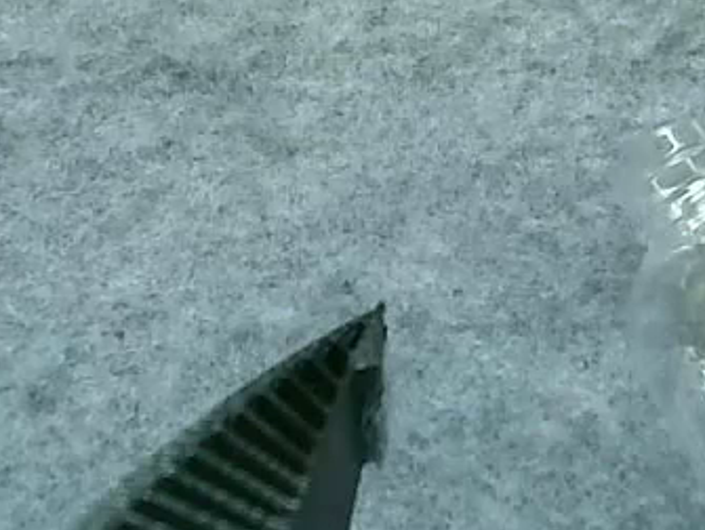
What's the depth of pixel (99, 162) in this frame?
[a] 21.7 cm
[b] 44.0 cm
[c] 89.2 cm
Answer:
a
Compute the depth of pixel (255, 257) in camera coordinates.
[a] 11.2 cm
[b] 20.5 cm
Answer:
b
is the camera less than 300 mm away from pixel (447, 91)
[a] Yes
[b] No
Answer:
a
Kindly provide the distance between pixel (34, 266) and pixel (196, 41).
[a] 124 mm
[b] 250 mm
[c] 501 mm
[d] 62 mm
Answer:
d
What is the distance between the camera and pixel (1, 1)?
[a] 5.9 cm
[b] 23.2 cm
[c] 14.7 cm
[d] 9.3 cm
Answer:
b
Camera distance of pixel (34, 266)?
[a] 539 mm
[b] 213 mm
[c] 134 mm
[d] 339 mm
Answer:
b
